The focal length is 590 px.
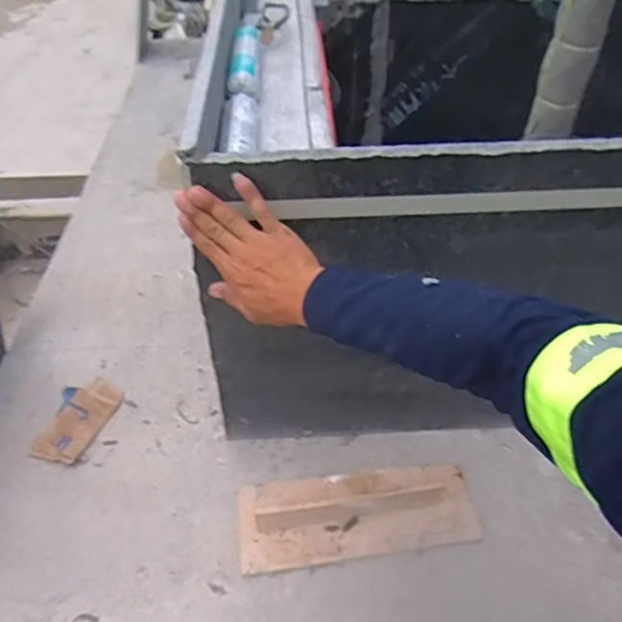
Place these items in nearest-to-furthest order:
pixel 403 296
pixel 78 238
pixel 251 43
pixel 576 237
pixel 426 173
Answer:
pixel 403 296, pixel 426 173, pixel 576 237, pixel 251 43, pixel 78 238

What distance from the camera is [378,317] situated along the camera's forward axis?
20.00 inches

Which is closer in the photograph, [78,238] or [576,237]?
[576,237]

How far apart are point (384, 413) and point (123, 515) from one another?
0.41 m

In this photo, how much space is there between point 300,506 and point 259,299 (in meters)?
0.33

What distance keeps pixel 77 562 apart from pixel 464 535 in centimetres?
53.0

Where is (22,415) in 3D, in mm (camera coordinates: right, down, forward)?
(-481, 174, 982)

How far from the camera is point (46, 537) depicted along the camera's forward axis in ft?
2.70

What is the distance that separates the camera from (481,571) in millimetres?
791

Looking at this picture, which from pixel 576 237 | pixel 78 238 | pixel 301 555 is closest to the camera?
pixel 576 237

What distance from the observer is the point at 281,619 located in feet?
2.44

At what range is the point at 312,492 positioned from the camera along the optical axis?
2.774 feet

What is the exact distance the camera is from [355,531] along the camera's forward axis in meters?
0.81

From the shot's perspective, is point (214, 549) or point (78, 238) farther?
point (78, 238)

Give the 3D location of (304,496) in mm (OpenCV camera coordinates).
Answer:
(-9, 265, 842)

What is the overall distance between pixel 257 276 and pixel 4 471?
572 mm

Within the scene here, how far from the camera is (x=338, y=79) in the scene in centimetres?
182.8

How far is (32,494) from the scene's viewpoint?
874 millimetres

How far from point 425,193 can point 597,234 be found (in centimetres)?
23.8

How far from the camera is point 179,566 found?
793 millimetres

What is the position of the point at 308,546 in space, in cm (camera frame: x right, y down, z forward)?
(-0.3, 32.2, 80.6)

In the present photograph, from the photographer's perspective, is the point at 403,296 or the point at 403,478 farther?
the point at 403,478

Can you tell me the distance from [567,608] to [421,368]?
48.5cm
